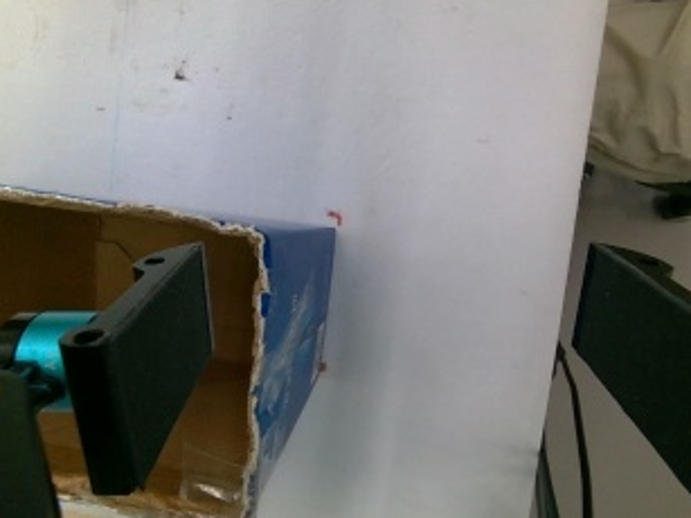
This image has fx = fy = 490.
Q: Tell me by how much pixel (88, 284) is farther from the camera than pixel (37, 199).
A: About 16.4cm
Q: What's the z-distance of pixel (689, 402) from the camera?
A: About 7.6cm
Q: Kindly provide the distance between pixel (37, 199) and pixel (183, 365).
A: About 9.8cm
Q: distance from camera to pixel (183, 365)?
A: About 9.3cm
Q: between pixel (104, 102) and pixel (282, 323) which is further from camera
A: Pixel (104, 102)
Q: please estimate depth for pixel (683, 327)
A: About 7.7cm
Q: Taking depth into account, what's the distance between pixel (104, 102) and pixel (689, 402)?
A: About 34.9cm
